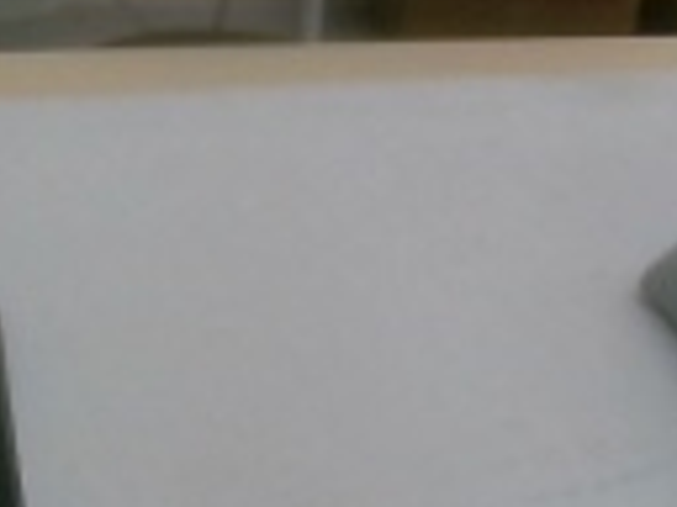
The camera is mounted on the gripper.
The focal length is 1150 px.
point (129, 451) camera depth: 8.4 inches
nearer of point (351, 456) and point (288, 293): point (351, 456)
point (314, 66) compared to point (282, 430), nearer: point (282, 430)
point (579, 29) observed depth: 92.5 inches
point (282, 430) → point (288, 293) length: 2.0 inches
point (425, 462) depth (from camera): 8.6 inches
